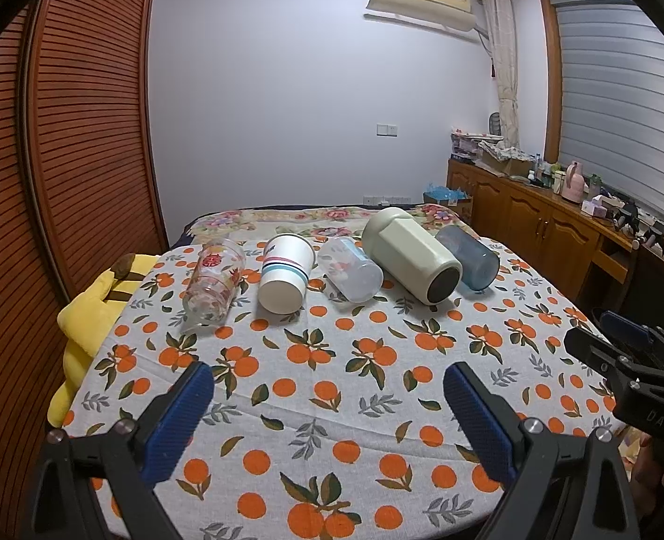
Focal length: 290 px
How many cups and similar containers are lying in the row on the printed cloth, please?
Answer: Five containers
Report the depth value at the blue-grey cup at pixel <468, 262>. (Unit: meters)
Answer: 0.37
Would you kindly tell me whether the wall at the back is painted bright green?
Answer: No, it's whitish.
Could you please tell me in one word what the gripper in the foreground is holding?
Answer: Nothing
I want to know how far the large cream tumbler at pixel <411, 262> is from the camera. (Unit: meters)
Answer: 0.34
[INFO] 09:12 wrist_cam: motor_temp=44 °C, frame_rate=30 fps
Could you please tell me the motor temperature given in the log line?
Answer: 44 °C
